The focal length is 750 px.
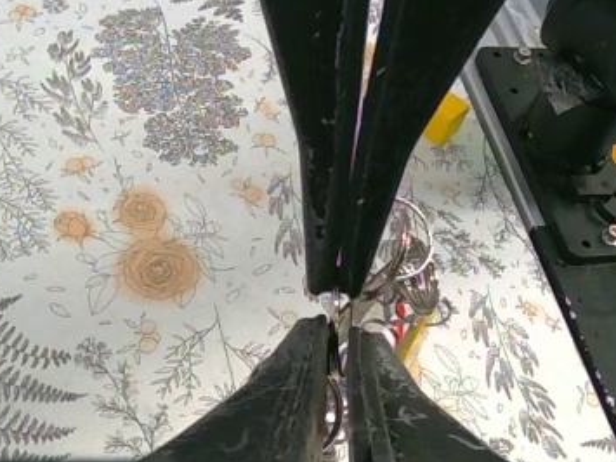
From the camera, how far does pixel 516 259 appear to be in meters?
0.467

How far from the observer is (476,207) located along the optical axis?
487 mm

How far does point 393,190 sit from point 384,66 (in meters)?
0.026

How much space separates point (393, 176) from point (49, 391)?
0.956 feet

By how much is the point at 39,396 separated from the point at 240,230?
0.476 ft

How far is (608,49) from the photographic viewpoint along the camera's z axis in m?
0.420

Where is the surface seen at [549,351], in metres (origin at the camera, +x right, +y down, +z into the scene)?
(0.142, 0.071, 0.427)

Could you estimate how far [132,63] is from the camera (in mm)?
515

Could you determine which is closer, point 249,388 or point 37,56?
point 249,388

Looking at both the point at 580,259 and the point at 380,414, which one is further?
the point at 580,259

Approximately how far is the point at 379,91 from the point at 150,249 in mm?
328

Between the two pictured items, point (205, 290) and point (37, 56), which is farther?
point (37, 56)

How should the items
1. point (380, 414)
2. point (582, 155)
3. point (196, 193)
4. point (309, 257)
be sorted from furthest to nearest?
point (582, 155) → point (196, 193) → point (309, 257) → point (380, 414)

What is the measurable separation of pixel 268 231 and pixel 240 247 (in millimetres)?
21

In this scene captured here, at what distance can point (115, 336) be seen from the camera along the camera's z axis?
391 mm

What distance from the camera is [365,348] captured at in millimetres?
128

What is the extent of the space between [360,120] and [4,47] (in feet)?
1.457

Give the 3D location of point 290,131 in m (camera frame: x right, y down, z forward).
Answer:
(-0.011, -0.066, 0.502)

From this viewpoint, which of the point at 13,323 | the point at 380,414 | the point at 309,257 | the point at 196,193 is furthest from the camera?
the point at 196,193

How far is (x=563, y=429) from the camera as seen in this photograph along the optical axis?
0.399 metres

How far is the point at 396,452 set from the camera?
3.30 inches

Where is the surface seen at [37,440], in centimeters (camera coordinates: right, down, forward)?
(-12.6, 9.8, 35.2)

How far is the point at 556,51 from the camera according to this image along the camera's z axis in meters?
0.450
